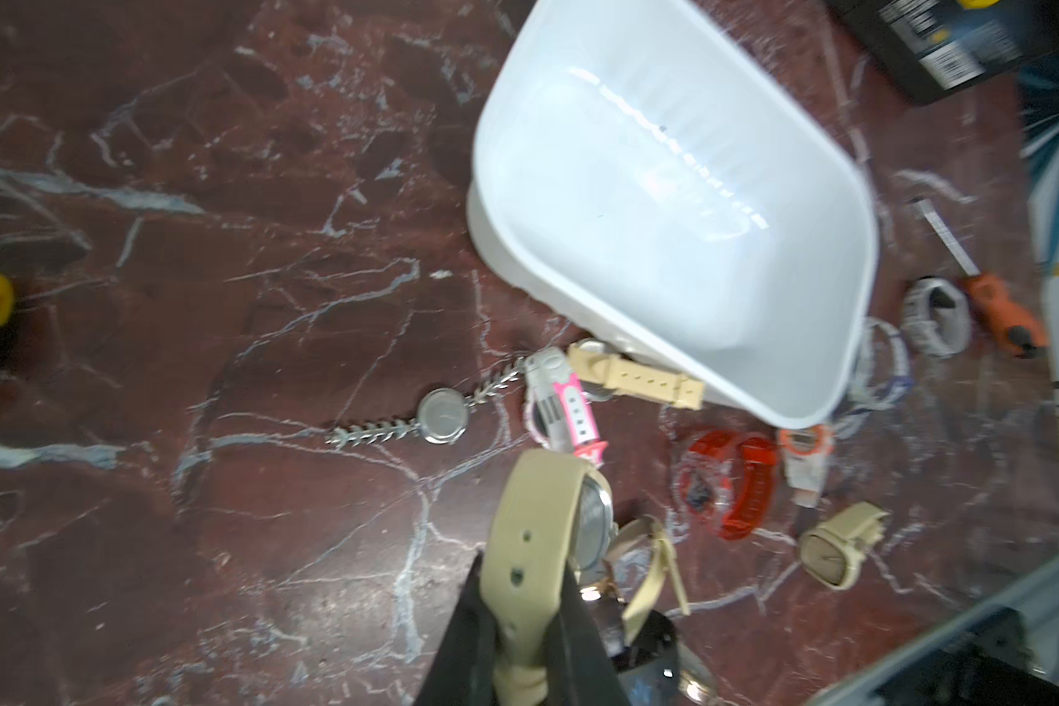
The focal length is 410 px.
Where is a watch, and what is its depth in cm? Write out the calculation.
Location: (834, 547)
Edge pixels: (816, 579), (861, 502)
Span in pixels = √((861 - 816)² + (579 - 502)²) = 89 px
True span ≈ 6.4 cm
Distance from the camera = focal length × true span / span in pixels = 410 × 6.4 / 89 = 29.5 cm
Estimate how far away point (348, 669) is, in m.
0.198
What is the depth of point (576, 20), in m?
0.227
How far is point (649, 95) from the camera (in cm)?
26.7
